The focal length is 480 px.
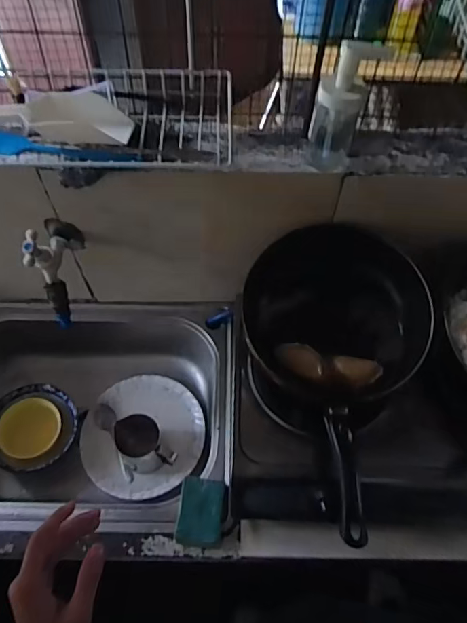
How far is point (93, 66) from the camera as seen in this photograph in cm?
63.9

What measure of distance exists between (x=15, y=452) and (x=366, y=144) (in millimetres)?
808

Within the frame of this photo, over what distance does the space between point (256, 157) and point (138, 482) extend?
63.7cm

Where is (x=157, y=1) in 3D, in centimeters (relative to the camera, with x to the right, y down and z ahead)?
(-9.1, -37.0, 57.4)

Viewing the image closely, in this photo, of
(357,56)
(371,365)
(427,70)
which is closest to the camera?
(357,56)

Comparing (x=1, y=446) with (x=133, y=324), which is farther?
(x=133, y=324)

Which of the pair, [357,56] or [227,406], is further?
[227,406]

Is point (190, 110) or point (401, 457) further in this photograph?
point (401, 457)

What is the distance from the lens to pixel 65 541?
475 mm

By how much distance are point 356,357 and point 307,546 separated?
11.90 inches

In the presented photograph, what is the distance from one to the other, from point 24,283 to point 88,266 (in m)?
0.171

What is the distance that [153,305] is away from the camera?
1.012 m

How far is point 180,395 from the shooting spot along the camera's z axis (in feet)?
3.299

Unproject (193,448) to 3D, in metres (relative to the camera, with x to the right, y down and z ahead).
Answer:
(-0.081, 0.275, 0.961)

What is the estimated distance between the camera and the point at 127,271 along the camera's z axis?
952 millimetres

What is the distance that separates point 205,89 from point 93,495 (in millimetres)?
746

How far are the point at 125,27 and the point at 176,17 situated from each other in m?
0.068

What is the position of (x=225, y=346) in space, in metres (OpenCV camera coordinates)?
(-0.015, 0.067, 0.926)

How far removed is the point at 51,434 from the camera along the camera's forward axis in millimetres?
927

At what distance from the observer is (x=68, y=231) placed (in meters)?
0.781

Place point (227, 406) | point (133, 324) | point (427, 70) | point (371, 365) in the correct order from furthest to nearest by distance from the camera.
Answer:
point (133, 324)
point (227, 406)
point (371, 365)
point (427, 70)

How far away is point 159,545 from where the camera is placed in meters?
0.752

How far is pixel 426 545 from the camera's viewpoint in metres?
0.771
